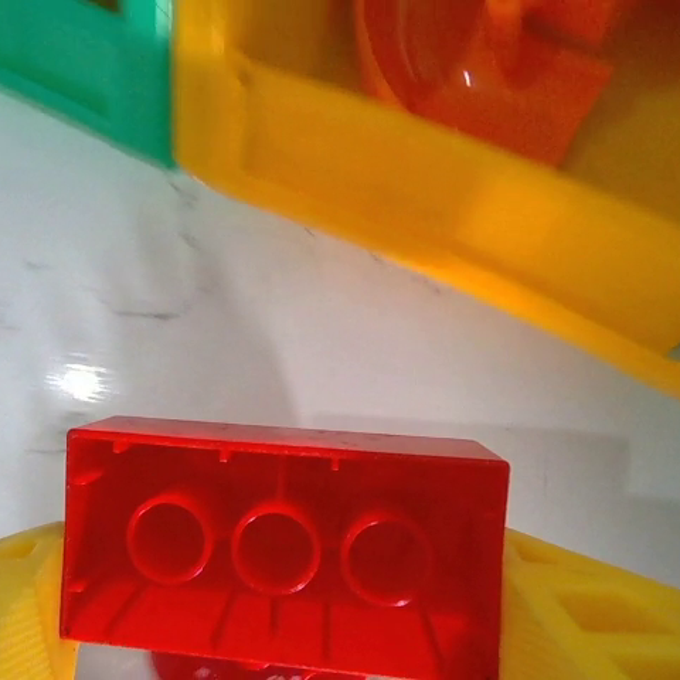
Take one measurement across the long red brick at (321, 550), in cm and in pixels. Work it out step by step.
Real size ≈ 6.5 cm
Edges: (67, 533), (501, 563)
Apparent size = √((501 - 67)² + (563 - 533)²) = 435 px
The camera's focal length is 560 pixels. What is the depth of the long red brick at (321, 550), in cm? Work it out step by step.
Distance from the camera = focal length · real size / apparent size = 560 · 6.5 / 435 = 8.4 cm
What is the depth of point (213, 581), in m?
0.09
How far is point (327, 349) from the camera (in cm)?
14.3
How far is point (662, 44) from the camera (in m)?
0.13
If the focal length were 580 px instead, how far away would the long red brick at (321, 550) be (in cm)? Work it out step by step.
Distance from the camera = focal length · real size / apparent size = 580 · 6.5 / 435 = 8.7 cm
